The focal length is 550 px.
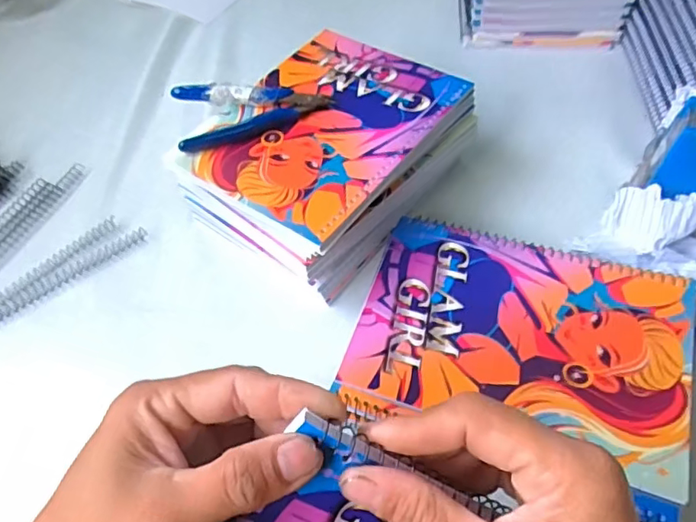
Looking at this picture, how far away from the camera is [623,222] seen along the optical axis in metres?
0.435

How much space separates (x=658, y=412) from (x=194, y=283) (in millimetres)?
325

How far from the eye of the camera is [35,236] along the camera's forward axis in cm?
45.6

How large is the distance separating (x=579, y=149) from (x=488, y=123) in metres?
0.083

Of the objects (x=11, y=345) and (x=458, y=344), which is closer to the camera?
(x=458, y=344)

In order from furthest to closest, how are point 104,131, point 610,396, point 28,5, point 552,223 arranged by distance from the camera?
point 28,5
point 104,131
point 552,223
point 610,396

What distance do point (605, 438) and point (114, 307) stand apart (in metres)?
0.350

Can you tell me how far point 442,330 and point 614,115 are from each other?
308mm

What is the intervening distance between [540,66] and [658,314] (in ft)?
1.034

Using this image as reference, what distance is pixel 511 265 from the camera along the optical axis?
39.7 cm

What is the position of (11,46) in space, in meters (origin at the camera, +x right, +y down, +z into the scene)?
(-0.414, -0.264, 0.649)

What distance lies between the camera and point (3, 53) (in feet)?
2.088

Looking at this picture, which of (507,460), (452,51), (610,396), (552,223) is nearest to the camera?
(507,460)

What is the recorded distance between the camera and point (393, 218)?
0.432 m

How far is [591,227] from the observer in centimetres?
45.1

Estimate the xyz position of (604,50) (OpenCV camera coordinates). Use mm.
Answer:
(265, -218, 600)

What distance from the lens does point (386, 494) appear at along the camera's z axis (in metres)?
0.186

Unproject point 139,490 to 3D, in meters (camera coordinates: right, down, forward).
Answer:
(-0.069, 0.076, 0.178)

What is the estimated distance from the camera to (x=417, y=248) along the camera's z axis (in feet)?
1.337

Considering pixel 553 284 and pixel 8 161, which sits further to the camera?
pixel 8 161

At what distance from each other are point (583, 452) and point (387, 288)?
22.2cm

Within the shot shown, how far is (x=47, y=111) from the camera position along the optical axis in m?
0.555

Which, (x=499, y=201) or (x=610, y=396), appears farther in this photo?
(x=499, y=201)
